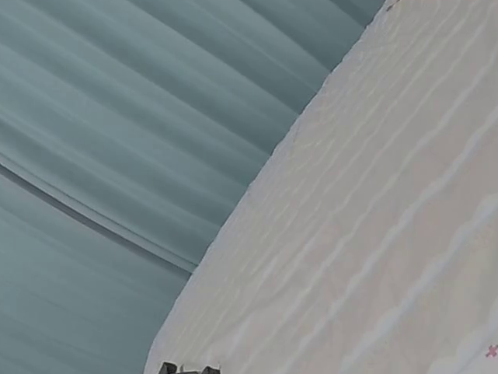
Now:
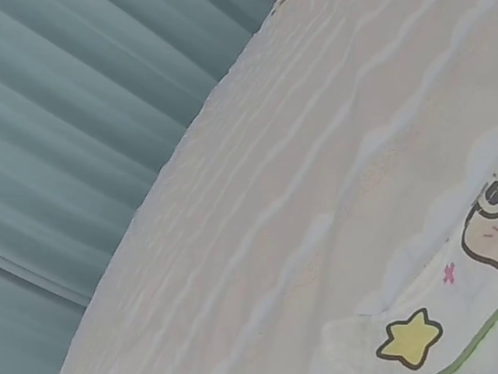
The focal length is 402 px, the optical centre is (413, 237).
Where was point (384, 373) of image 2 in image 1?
out of view
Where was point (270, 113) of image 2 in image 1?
[412, 104]
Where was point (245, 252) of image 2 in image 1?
[406, 222]
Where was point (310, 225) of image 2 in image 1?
[479, 202]
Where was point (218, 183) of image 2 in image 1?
[359, 163]
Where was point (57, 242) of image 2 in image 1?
[166, 210]
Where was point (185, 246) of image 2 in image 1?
[326, 217]
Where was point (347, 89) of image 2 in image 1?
out of view
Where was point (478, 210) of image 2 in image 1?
out of view
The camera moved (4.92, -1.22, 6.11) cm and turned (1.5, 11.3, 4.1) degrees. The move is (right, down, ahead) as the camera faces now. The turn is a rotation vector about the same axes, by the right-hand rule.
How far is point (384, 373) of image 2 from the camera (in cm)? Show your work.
Same point in image 1: out of view, so can't triangulate
Depth: about 12.0 cm
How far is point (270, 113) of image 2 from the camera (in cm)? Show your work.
Same point in image 1: (412, 104)
Lens distortion: too large to triangulate
Depth: about 41.8 cm
